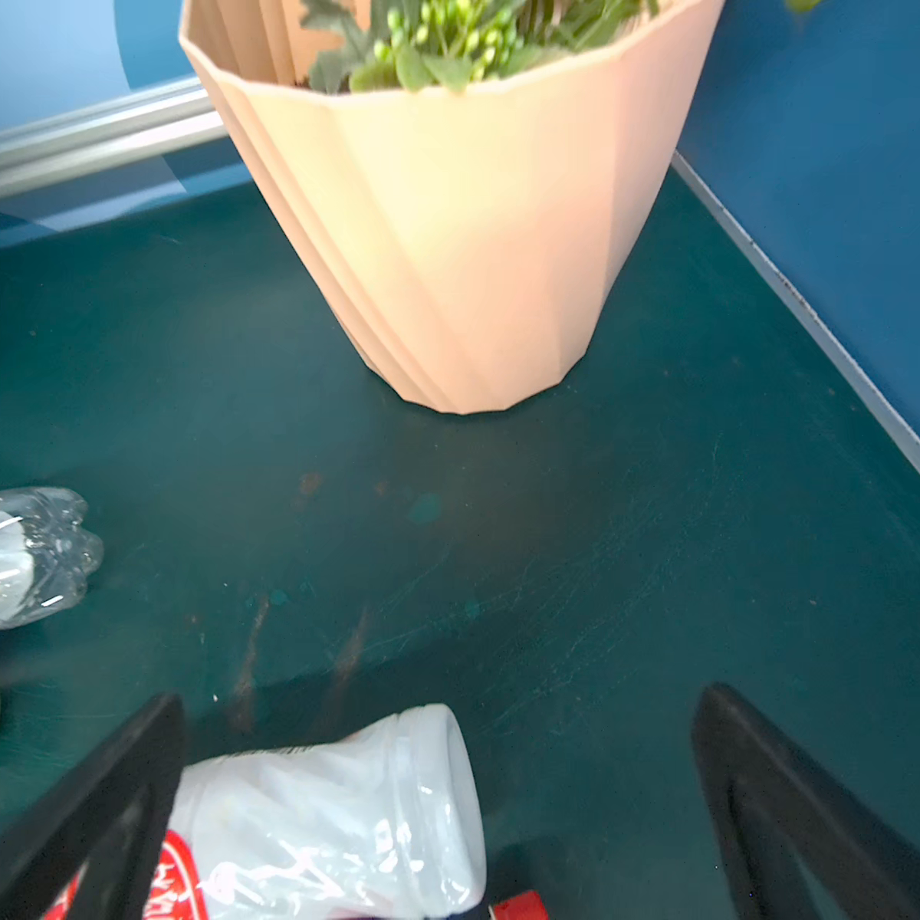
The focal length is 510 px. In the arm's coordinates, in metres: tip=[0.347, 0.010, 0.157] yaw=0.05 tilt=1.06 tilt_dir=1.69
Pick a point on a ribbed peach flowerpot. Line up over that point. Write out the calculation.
Ribbed peach flowerpot: at (461, 212)
Going straight down, the gripper lands at: (455, 749)
Offset right in the image ~ 0.015 m
Offset up in the image ~ 0.134 m
Image right, in the arm's axes = (cos(yaw), sin(yaw)) = (cos(0.05), sin(0.05)) = (0.999, 0.050)
Image up, in the arm's axes = (-sin(yaw), cos(yaw)) = (-0.050, 0.999)
Move = offset right * image right + offset up * image up = 0.015 * (0.999, 0.050) + 0.134 * (-0.050, 0.999) = (0.008, 0.135) m
Goal = tip + move = (0.347, 0.010) + (0.008, 0.135) = (0.355, 0.145) m
Distance to move = sqrt(0.008**2 + 0.135**2) = 0.135 m
Lined up before moving (within 0.02 m)? 0.135 >= 0.02, so no
